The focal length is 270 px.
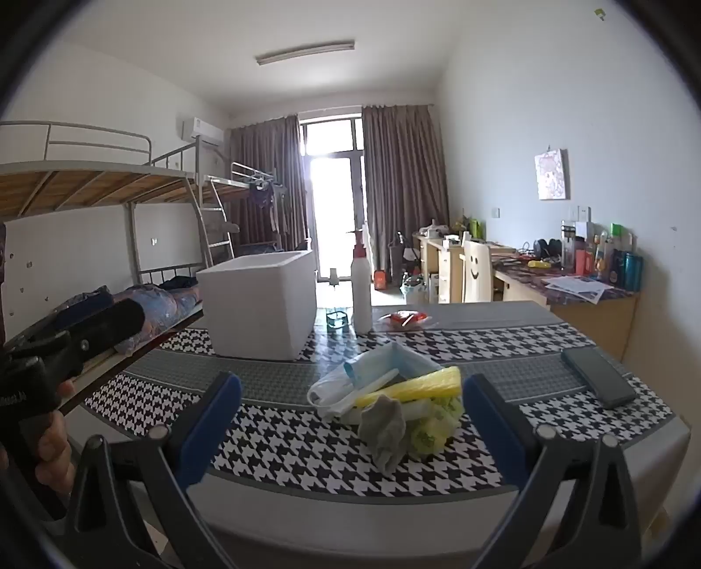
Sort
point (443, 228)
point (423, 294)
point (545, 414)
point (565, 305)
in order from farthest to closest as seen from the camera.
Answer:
point (443, 228), point (423, 294), point (565, 305), point (545, 414)

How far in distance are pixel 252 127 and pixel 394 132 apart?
7.486 ft

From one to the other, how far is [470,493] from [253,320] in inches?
15.38

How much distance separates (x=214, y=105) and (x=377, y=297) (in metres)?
3.895

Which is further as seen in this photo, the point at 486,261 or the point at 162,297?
the point at 162,297

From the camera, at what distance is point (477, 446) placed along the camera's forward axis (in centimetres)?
22.3

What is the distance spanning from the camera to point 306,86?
2993 mm

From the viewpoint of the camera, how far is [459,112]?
2.396m

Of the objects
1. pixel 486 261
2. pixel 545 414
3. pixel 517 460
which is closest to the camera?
pixel 517 460

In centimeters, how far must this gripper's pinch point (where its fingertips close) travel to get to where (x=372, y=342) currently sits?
36.2

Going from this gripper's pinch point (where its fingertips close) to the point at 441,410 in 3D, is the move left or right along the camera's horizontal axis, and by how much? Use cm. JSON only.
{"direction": "right", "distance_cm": 8.4}

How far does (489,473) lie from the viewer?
185 millimetres

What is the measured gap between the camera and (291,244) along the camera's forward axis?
3.928 m

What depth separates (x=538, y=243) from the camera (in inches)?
44.49

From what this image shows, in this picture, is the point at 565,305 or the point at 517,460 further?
the point at 565,305

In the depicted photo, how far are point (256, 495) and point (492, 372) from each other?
343 mm

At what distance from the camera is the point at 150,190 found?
5.639 feet

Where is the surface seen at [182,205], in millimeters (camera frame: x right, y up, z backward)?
(-2166, 1196, -2803)

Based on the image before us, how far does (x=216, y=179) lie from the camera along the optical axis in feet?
6.689

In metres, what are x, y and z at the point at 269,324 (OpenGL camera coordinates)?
(-0.134, -0.042, -0.425)

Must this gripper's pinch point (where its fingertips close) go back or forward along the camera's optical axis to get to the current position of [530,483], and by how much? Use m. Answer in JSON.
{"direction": "back", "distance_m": 0.086}

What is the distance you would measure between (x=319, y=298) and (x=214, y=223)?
166.2 centimetres

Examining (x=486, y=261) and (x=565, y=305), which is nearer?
(x=565, y=305)

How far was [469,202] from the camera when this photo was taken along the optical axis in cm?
270.2

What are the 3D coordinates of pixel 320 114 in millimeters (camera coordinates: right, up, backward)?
(-471, 2848, -3437)

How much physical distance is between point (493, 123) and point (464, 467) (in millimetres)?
2529

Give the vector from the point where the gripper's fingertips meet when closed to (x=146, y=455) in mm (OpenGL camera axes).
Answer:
(-60, -9, 80)
